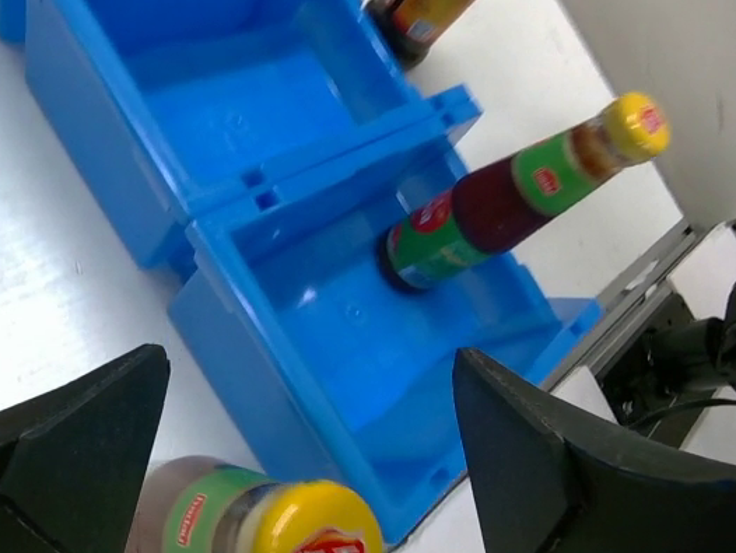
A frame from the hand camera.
Q: How far back from the lens is the spot at pixel (420, 65)?
(a) 23.6 centimeters
(b) 50.2 centimeters
(c) 106.6 centimeters
A: (b) 50.2 centimeters
Q: does the spot at pixel (307, 280) sit further than 90 centimeters away from the lens
(a) No
(b) Yes
A: (a) No
Q: How far are the spot at pixel (307, 280) and the spot at pixel (420, 65) from each other?
(a) 25.4 centimeters
(b) 11.8 centimeters
A: (a) 25.4 centimeters
Q: I want to know how far the spot at pixel (314, 153) is from the camera.
(a) 10.6 centimeters
(b) 25.3 centimeters
(c) 16.4 centimeters
A: (b) 25.3 centimeters
Q: Less than 18 centimeters between the lens and the spot at pixel (435, 522)?
(a) No
(b) Yes
A: (a) No
Q: What is the depth value of the spot at pixel (424, 154)?
(a) 67.3 centimeters
(b) 35.7 centimeters
A: (b) 35.7 centimeters
